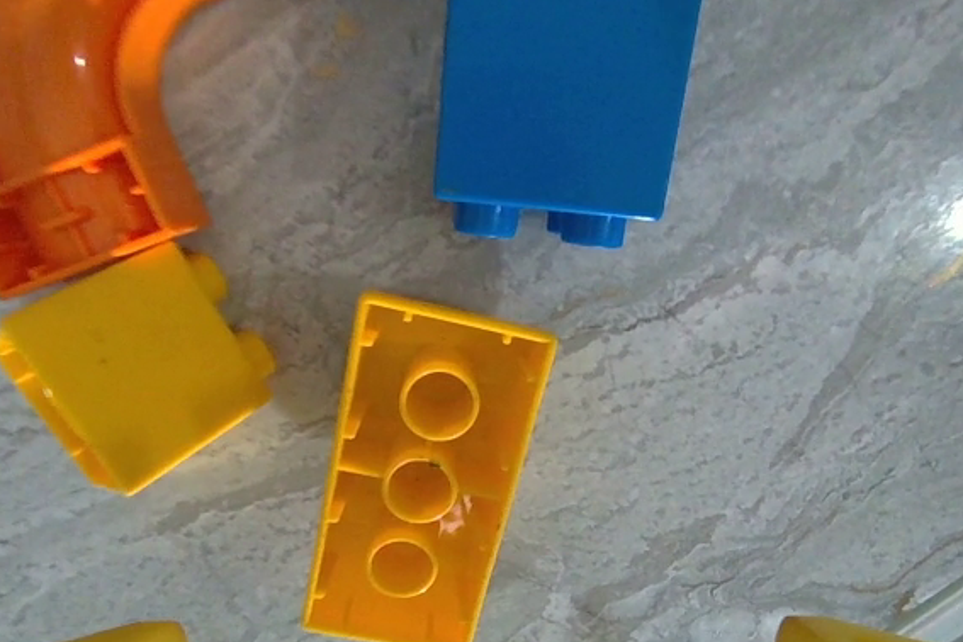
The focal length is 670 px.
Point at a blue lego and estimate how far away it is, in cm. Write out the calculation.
Location: (564, 90)
Endpoints: (442, 107), (678, 125)
Size in the image = sqrt((678 - 442)^2 + (125 - 107)^2) = 237 px
True size ≈ 3.1 cm
Distance = focal length * true size / size in the image = 670 * 3.1 / 237 = 8.8 cm
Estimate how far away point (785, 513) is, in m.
0.143
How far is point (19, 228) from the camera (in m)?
0.106
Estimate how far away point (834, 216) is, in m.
0.122
